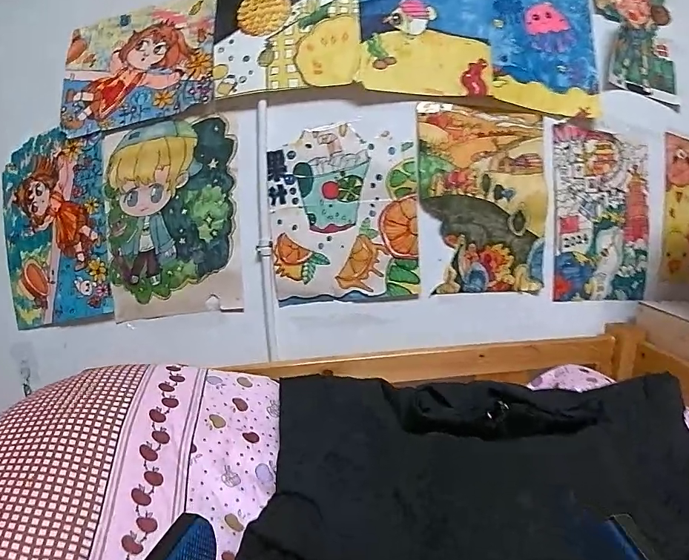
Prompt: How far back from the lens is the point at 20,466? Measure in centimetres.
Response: 31.1

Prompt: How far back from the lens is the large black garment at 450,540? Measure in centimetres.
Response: 30.7

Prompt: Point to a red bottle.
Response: can't see any red bottle

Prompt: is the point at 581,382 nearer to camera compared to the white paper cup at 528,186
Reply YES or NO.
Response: white paper cup not found

